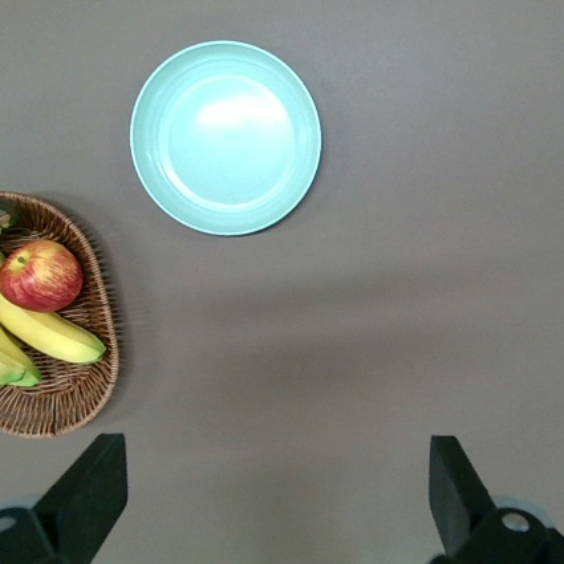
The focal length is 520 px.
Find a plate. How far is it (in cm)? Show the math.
Location: (226, 142)
Edges: (225, 41), (225, 235)
Size in the image = 235 - 41 = 194 px
Physical size ≈ 19.9 cm
Depth = focal length · physical size / size in the image = 520 · 19.9 / 194 = 53.3 cm
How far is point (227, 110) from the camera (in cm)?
54.4
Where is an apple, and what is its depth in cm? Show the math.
Location: (40, 278)
Edges: (14, 251), (67, 304)
Size in the image = √((67 - 14)² + (304 - 251)²) = 75 px
Physical size ≈ 7.5 cm
Depth = focal length · physical size / size in the image = 520 · 7.5 / 75 = 52.0 cm
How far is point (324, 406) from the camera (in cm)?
60.0
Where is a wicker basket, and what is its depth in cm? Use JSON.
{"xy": [73, 392], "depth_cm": 59.0}
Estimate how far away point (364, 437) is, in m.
0.606
